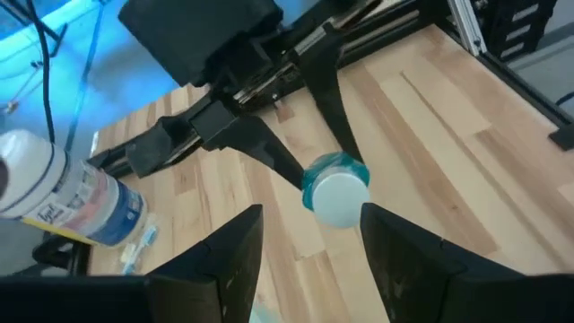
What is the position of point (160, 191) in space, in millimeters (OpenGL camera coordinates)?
(-237, -50, -533)

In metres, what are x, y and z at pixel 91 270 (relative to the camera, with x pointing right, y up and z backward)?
(-0.338, -0.182, -0.491)

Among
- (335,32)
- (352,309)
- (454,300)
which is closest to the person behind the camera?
(454,300)

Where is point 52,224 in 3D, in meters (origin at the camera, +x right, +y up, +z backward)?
(-0.321, -0.082, -0.391)

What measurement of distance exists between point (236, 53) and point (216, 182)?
37.5 cm

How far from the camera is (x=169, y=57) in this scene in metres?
0.11

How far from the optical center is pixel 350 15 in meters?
0.17

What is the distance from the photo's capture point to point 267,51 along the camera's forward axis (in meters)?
0.16

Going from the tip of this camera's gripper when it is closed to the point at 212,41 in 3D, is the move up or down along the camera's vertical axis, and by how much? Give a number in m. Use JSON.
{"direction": "up", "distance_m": 0.065}

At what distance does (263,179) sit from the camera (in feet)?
1.53

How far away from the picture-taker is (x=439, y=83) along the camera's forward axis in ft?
1.45

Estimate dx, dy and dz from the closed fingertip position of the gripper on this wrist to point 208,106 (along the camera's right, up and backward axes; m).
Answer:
(-0.055, 0.051, -0.052)

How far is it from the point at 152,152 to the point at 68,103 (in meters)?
3.36

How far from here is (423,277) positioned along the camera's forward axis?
0.219 feet

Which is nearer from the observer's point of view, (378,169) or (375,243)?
(375,243)

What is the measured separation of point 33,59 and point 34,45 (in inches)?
14.39

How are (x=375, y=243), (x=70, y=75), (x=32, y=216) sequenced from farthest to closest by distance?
(x=70, y=75) > (x=32, y=216) > (x=375, y=243)

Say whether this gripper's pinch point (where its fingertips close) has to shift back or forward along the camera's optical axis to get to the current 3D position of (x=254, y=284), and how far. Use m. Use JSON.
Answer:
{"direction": "back", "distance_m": 0.021}

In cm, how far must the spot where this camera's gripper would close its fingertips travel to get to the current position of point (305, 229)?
29.7

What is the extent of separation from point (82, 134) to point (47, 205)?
2.50 meters

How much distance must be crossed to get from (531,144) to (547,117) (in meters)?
0.05

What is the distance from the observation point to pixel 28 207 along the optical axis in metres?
0.36

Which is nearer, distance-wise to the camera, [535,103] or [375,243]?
[375,243]

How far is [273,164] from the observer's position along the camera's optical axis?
173 mm

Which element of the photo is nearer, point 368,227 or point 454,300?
point 454,300

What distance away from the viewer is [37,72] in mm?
3434

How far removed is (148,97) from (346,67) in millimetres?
2186
